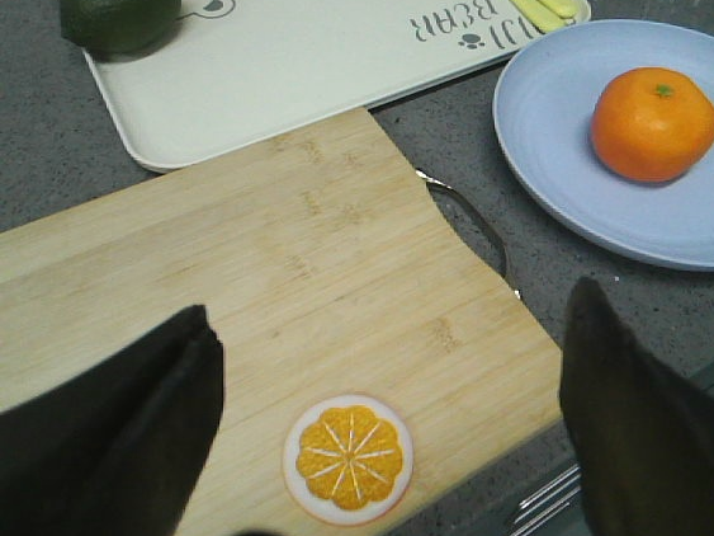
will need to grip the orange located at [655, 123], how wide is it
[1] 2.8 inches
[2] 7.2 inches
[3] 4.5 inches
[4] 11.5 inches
1
